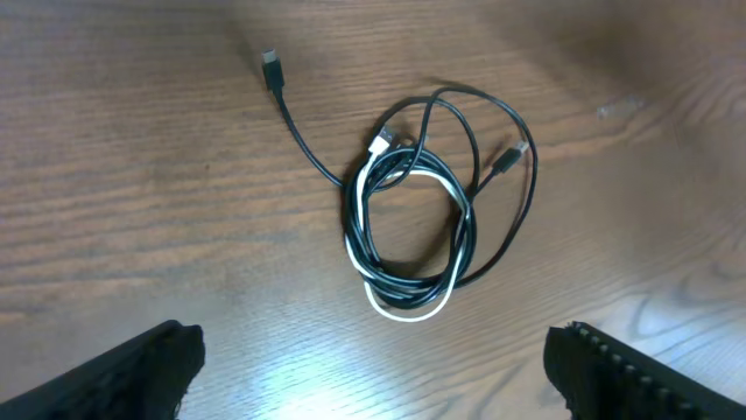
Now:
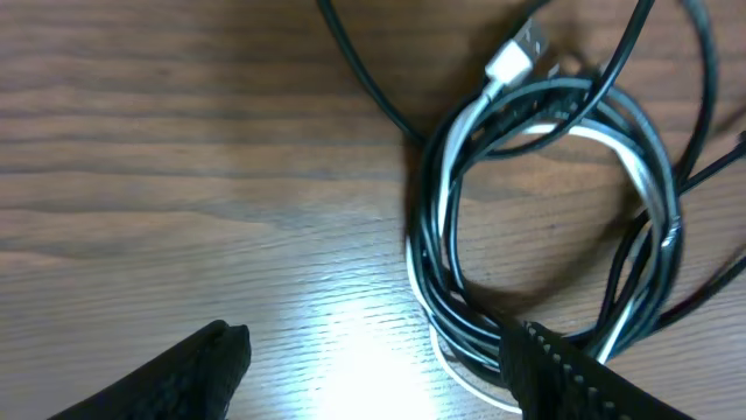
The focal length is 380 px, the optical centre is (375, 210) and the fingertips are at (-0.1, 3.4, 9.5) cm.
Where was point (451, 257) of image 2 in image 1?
[370, 246]
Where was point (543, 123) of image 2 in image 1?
[399, 170]
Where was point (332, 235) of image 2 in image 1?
[305, 243]
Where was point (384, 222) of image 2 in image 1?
[331, 232]
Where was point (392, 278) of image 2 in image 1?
[340, 262]
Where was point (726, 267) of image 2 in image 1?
[510, 232]
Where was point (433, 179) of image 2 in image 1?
[353, 202]
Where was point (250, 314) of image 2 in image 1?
[262, 297]
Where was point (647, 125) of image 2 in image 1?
[444, 166]
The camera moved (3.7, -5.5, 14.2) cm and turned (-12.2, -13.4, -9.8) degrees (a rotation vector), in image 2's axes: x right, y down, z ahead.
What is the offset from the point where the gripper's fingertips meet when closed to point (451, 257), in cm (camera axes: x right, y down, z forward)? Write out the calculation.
In image 1: (370, 246)
Lens distortion: small
Without the rotation = (370, 246) rotated by (12.2, 13.4, 9.8) degrees = (461, 171)
Parallax in y = 171 - 257 = -86 px
Pixels from centre = 171 - 210 = -39 px
Depth = (focal length * move down - pixels from centre * move ahead) / parallax = (380 * (-5.5) - (-39) * 14.2) / (-86) = (-2090 - (-553.8)) / (-86) = -1536.2 / (-86) = 17.9 cm
Right of the camera = (x - centre x) * depth / focal length = (451 - 375) * 17.9 / 380 = 3.6 cm
Down from the camera = (y - centre y) * depth / focal length = (257 - 210) * 17.9 / 380 = 2.2 cm
From the fingertips = (right, down, depth) - fingertips = (3.6, 2.2, 17.9) - (-0.1, 3.4, 9.5) = (3.7, -1.2, 8.4) cm
Would the fingertips close on that exact spot? no
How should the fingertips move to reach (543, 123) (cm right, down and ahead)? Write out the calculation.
In image 1: (399, 170)
Lens distortion: small
Without the rotation = (399, 170) rotated by (12.2, 13.4, 9.8) degrees = (509, 94)
Parallax in x = 509 - 543 = -34 px
Pixels from centre = 509 - 375 = 134 px
Depth = (focal length * move right - pixels from centre * move ahead) / parallax = (380 * 3.7 - 134 * 14.2) / (-34) = (1406 - 1902.8) / (-34) = -496.8 / (-34) = 14.6 cm
Right of the camera = (x - centre x) * depth / focal length = (543 - 375) * 14.6 / 380 = 6.5 cm
Down from the camera = (y - centre y) * depth / focal length = (123 - 210) * 14.6 / 380 = -3.3 cm
From the fingertips = (right, down, depth) - fingertips = (6.5, -3.3, 14.6) - (-0.1, 3.4, 9.5) = (6.6, -6.7, 5.1) cm
Would the fingertips close on that exact spot? no
